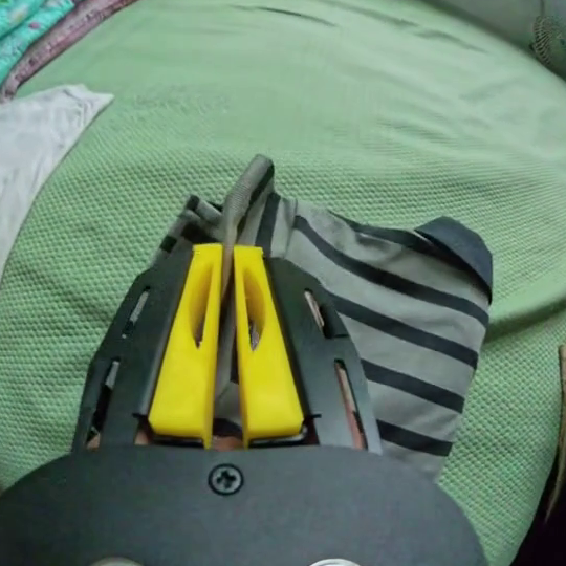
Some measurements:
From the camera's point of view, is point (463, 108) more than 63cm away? no
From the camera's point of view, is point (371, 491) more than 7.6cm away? no
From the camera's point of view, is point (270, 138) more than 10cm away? yes
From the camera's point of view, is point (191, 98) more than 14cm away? yes
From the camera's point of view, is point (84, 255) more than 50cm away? no
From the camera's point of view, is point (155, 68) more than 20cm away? yes
